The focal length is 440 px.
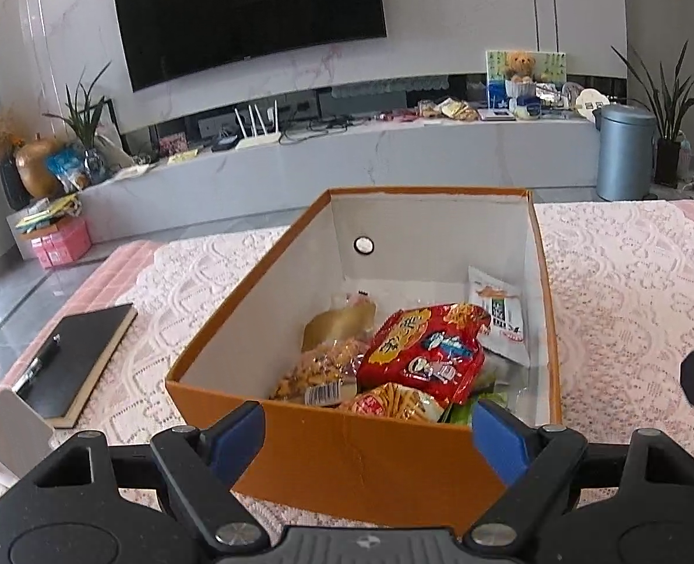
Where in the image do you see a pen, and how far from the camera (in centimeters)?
(48, 351), 44.8 centimeters

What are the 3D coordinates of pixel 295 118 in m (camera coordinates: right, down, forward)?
(-0.243, -0.752, 1.904)

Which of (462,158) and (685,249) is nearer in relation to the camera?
(685,249)

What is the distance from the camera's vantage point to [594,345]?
35.4 centimetres

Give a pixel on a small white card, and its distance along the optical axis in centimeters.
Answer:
(13,431), 26.9 centimeters

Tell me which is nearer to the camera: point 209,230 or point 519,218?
point 519,218

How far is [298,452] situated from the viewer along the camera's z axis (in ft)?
0.72

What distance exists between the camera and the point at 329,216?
45.4 centimetres

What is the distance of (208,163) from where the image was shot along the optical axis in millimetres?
1778

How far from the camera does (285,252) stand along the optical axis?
0.37 metres

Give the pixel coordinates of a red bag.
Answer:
(424, 352)

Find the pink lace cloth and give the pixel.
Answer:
(645, 288)

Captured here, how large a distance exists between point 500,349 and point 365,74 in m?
1.75

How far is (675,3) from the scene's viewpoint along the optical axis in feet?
4.47

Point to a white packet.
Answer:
(500, 311)

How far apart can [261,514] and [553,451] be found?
244mm

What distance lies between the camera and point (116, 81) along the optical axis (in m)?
1.79

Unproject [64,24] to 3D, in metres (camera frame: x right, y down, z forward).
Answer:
(-1.465, -1.342, 1.598)

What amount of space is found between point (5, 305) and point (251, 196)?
138.3cm

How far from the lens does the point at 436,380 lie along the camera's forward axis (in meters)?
0.27

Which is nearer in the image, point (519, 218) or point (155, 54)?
point (519, 218)

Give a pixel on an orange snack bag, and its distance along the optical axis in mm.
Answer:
(316, 372), 318 mm

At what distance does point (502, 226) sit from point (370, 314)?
162 mm
